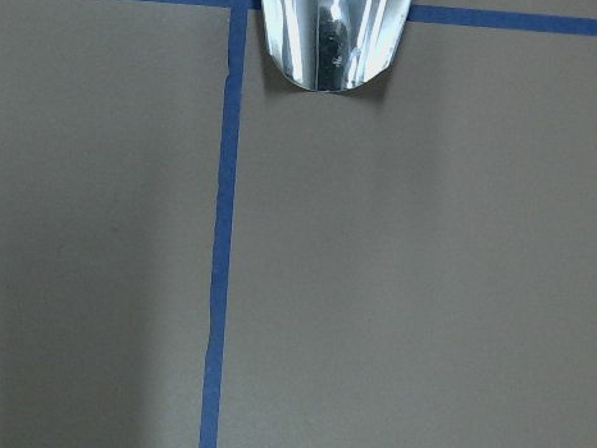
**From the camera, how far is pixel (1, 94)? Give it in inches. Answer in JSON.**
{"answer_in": 13.0}

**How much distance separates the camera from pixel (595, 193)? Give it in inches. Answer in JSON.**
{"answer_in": 14.2}

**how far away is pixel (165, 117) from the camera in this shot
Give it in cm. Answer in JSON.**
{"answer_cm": 33.9}

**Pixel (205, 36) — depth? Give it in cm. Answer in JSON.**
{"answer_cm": 34.1}

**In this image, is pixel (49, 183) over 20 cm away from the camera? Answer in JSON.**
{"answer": true}

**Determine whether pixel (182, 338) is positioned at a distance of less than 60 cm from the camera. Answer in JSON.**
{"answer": true}

